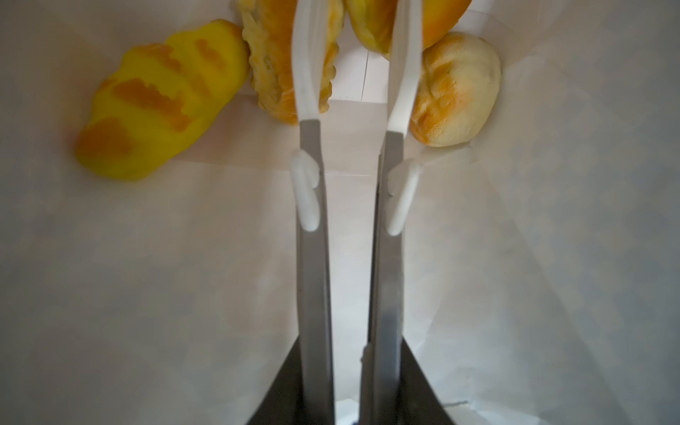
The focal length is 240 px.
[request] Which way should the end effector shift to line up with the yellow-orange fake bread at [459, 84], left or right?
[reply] Right
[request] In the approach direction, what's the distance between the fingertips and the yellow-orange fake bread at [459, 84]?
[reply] 15.4 cm
